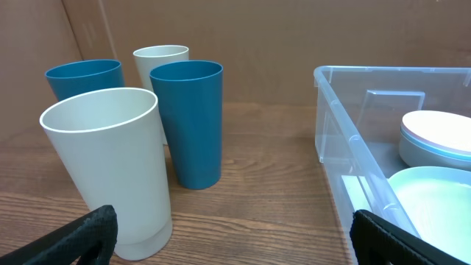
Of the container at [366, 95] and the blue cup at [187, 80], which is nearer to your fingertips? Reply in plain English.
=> The blue cup is the closer one.
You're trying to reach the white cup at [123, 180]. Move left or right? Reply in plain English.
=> Left, that's it.
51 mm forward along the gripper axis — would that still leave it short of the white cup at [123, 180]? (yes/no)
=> Yes.
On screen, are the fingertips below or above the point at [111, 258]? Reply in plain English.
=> In the photo, the fingertips are above the point at [111, 258].
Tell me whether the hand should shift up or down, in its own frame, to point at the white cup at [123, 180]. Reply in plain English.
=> You'd move down.
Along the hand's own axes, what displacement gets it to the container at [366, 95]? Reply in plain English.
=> Move the gripper 217 mm to the right, 46 mm down and 315 mm forward.
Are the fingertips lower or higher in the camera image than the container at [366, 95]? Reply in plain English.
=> In the camera image, the fingertips appear lower than the container at [366, 95].
